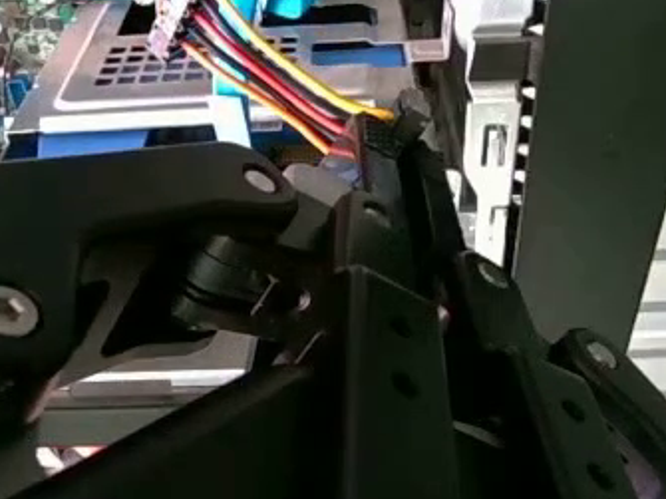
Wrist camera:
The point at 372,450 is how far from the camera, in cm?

7.4 centimeters.

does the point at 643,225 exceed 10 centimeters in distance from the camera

Yes.

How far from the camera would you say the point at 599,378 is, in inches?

4.7 inches.

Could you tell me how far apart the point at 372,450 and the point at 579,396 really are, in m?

0.038 meters.

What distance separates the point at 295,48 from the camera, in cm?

23.2 centimeters.

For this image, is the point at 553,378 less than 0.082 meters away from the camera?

No.

